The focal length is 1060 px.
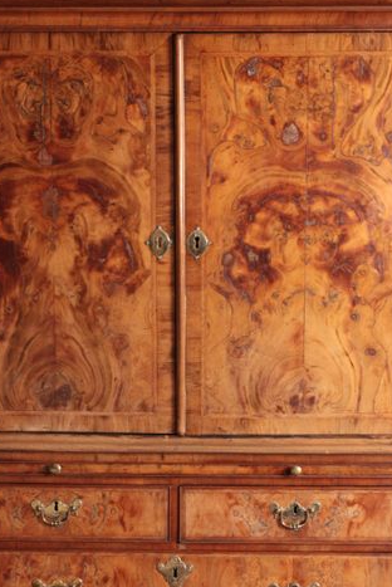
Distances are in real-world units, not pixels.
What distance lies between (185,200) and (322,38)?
425 millimetres

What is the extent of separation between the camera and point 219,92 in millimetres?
2209

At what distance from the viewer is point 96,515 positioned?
2.21 meters

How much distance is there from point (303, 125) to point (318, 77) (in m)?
0.10

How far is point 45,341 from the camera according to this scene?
224cm

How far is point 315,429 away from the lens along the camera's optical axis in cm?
224

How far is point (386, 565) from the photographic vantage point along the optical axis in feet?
7.23

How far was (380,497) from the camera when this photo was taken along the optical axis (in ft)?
7.22

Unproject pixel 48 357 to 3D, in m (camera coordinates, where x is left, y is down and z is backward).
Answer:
(0.31, 0.14, -2.24)

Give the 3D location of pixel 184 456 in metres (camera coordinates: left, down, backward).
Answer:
(0.02, 0.34, -2.20)

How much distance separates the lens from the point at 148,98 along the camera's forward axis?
7.27ft

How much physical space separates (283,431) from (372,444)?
0.19m

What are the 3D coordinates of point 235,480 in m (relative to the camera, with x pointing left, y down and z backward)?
(-0.08, 0.39, -2.20)

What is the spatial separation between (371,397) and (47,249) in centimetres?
75

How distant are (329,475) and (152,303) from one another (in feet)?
1.70

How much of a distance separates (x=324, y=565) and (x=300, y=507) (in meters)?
0.13

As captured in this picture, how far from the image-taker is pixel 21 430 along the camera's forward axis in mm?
2248

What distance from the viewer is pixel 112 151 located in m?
2.22
